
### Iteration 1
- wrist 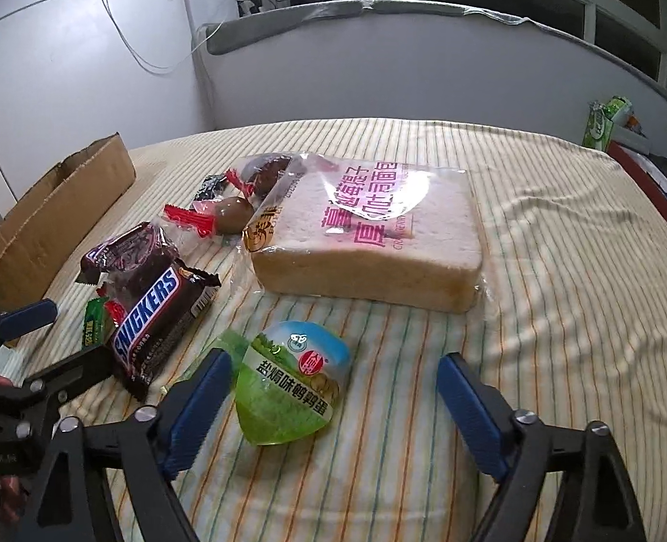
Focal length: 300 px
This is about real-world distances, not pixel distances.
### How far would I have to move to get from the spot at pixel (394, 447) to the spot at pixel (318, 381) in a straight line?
~0.038 metres

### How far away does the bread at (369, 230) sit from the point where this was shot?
~0.124 metres


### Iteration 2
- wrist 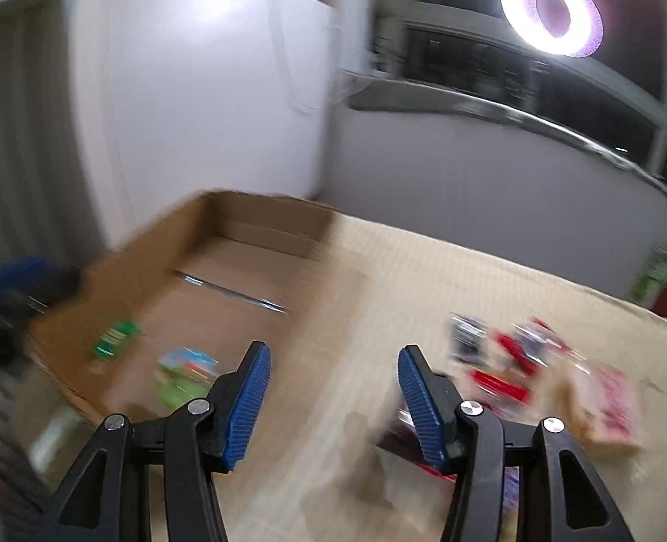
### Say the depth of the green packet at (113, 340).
~0.197 metres

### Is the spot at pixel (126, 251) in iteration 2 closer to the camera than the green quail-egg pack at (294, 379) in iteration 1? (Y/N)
N

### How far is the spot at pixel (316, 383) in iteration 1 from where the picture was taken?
~0.100 metres


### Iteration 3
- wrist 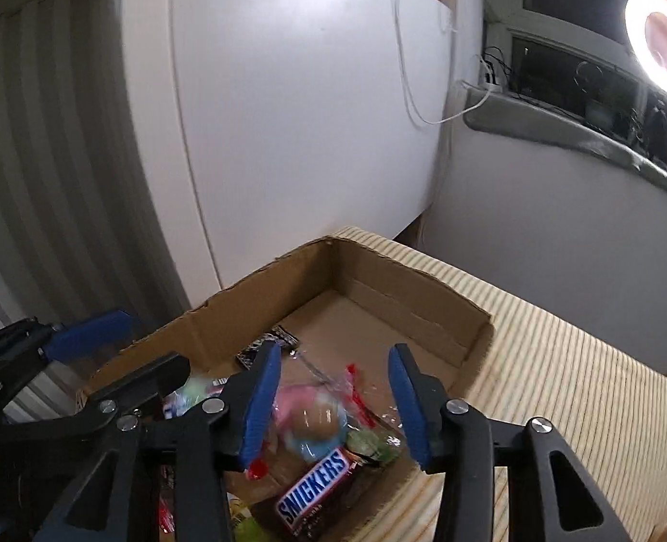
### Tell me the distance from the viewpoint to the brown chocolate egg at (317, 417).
~0.164 metres

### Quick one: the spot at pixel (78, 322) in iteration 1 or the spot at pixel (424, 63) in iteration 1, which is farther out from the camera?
The spot at pixel (424, 63) in iteration 1

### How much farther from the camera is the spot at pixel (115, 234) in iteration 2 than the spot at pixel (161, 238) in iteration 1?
0.111 metres

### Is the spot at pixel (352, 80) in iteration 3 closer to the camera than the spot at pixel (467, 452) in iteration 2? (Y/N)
N

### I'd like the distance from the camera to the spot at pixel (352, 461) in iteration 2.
~0.153 metres

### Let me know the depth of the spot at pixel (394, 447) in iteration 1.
~0.093 metres

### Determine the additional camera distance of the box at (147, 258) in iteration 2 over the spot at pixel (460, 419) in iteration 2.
~0.185 metres

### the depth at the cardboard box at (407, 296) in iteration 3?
~0.238 metres

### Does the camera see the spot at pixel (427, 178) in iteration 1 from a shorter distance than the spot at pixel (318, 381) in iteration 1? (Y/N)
N

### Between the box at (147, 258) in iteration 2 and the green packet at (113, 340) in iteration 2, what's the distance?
~0.091 metres

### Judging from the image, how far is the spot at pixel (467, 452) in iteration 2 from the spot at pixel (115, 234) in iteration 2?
~0.350 metres

